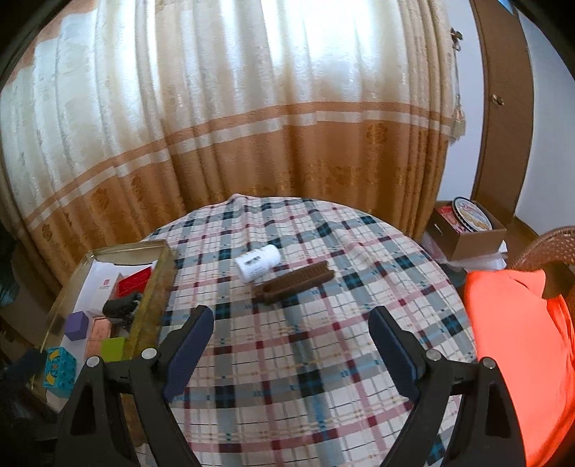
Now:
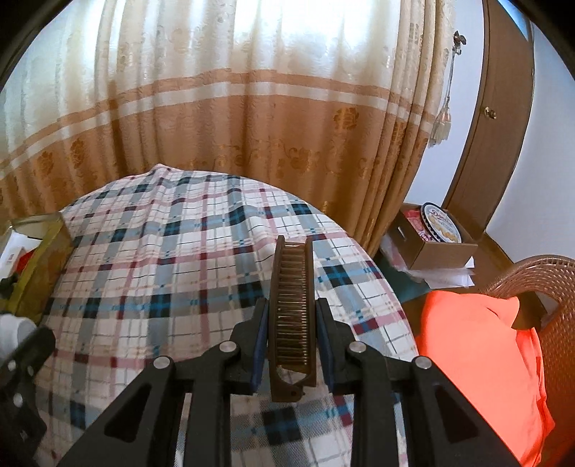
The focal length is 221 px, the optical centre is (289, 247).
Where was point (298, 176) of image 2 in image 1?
[344, 190]
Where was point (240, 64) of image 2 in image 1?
[281, 97]
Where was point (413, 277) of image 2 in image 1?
[453, 267]
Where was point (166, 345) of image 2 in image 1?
[302, 323]
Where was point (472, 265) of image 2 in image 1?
[505, 249]
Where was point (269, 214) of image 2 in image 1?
[347, 226]
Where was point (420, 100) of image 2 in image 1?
[436, 107]
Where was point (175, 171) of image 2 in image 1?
[252, 198]
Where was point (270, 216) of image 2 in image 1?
[348, 227]
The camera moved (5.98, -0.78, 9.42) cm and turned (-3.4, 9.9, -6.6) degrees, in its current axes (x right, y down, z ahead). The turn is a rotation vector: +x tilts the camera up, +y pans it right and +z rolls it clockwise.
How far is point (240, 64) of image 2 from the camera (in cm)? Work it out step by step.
Match in image 1: (281, 97)
Lens distortion: too large to triangulate
Depth by eye ≈ 35.9 cm
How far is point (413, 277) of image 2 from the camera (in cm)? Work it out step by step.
Match in image 1: (453, 267)
Lens distortion: too large to triangulate
Depth by eye ≈ 75.0 cm
